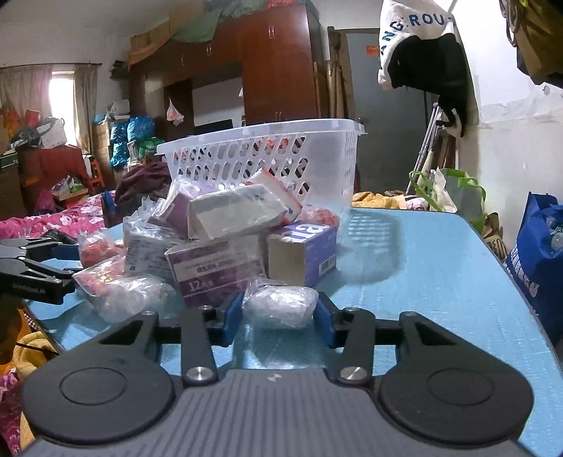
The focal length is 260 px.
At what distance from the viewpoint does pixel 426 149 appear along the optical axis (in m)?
1.607

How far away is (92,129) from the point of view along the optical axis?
2876 mm

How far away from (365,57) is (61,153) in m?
3.544

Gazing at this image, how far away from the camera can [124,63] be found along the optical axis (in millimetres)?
2876

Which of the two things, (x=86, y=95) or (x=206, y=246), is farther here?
(x=86, y=95)

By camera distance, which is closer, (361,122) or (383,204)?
(383,204)

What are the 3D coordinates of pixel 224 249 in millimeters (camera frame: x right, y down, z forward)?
(-36, 10, 171)

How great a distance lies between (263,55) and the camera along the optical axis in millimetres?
2224

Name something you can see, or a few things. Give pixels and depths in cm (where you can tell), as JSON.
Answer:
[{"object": "white wrapped packet", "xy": [280, 304], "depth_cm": 12.0}, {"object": "blue bag", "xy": [542, 253]}]

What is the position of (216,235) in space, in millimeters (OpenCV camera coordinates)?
(-39, 1, 164)

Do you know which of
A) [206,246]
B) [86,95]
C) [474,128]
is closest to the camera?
[206,246]

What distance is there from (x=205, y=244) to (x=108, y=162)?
3774mm

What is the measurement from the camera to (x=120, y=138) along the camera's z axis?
9.389ft

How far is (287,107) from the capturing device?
2.358 metres

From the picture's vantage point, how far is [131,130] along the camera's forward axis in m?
2.748

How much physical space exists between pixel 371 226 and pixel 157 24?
4184 mm

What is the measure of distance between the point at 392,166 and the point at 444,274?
2591 mm

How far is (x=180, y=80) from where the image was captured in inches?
104.66
